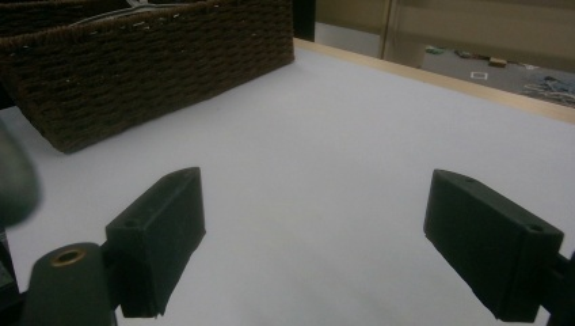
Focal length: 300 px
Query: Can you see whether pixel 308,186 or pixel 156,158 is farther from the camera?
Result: pixel 156,158
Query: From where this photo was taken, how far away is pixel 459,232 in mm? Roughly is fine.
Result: 83
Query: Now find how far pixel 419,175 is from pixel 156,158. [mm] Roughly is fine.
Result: 269
